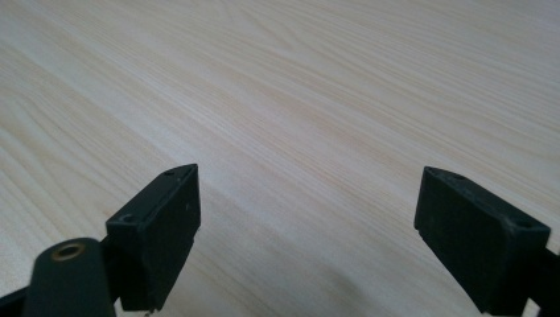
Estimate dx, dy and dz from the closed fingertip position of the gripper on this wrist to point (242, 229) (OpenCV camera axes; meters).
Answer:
(-0.026, 0.024, 0.019)

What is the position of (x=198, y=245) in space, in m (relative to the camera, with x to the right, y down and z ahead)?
(-0.035, 0.037, 0.125)

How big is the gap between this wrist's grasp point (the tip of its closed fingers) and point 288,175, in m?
0.039

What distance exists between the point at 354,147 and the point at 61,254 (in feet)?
0.471

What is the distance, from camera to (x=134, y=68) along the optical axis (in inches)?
7.35

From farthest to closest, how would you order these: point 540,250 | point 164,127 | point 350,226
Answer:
1. point 164,127
2. point 350,226
3. point 540,250

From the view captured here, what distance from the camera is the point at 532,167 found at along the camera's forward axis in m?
0.176

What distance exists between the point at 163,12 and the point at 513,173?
10.72 inches

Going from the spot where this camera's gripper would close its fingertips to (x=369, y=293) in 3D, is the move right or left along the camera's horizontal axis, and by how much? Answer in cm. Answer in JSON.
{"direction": "right", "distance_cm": 2.9}

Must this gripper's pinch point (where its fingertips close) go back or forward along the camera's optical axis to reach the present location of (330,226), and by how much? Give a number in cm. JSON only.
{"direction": "forward", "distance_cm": 2.5}

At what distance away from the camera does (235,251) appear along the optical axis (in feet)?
0.410

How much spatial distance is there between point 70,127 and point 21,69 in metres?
0.062

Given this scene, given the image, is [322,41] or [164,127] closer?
[164,127]

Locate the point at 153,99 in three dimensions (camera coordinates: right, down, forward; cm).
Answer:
(-7.5, -3.6, 17.2)

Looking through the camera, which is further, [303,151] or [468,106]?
[468,106]

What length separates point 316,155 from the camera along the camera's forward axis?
0.531 ft

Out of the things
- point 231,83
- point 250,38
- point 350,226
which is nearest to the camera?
point 350,226

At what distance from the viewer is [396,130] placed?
18.1 cm

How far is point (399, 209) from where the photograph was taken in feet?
0.481

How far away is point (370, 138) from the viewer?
0.175 meters

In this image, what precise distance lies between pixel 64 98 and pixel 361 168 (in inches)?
6.88

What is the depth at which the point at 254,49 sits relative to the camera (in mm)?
214

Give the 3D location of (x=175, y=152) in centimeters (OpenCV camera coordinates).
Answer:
(-5.5, -0.4, 15.1)

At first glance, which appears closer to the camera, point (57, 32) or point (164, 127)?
point (164, 127)

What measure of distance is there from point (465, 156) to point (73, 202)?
0.214 meters

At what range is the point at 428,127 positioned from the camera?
0.186m

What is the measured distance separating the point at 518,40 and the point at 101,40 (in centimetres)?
36.5
